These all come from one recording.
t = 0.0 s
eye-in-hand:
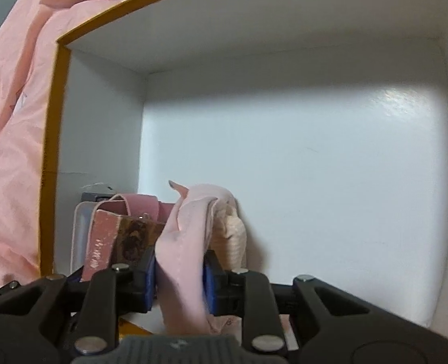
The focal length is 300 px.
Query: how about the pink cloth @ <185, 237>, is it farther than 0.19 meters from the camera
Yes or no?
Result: No.
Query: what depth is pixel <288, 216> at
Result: 0.225 meters.
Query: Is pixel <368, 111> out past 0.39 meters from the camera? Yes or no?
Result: No.
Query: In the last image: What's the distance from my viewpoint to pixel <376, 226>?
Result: 0.191 meters.
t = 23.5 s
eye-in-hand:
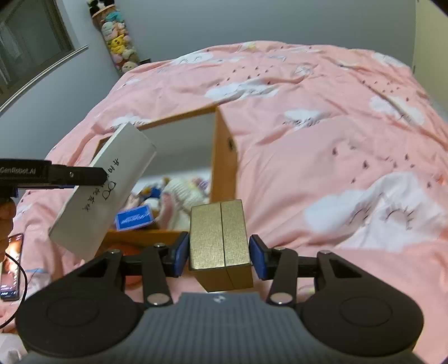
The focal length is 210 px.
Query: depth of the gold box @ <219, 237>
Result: 0.122 meters.
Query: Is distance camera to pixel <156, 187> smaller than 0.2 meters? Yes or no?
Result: No.
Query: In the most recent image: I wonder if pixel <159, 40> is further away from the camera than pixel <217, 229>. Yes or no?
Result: Yes.
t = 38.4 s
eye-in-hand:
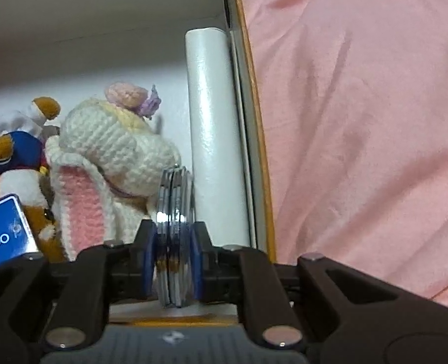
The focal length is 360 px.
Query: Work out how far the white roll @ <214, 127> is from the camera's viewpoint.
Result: 0.199 meters.
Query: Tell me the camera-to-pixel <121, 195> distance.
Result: 0.194 meters.
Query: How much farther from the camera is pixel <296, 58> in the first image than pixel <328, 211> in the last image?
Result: 0.035 meters.
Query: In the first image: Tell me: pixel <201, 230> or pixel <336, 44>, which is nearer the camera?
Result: Pixel <201, 230>.
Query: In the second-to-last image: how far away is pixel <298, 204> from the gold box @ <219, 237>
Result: 0.188 meters.
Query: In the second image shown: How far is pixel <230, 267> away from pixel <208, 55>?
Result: 1.166 meters.
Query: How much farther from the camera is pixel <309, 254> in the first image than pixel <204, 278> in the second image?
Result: 0.095 meters.
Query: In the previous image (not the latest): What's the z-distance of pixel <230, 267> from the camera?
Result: 0.110 meters.
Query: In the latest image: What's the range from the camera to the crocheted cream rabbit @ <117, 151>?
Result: 0.181 meters.
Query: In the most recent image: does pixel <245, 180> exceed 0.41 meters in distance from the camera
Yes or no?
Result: No.
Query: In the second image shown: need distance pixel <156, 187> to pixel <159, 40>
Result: 2.031 meters.
